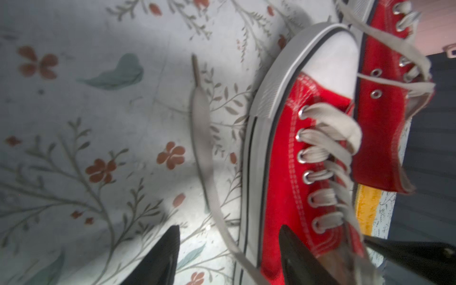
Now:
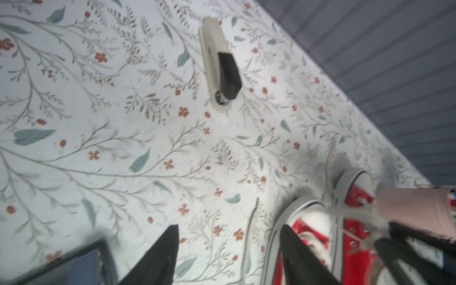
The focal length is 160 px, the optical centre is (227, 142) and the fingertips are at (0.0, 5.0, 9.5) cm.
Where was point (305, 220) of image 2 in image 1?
[315, 76]
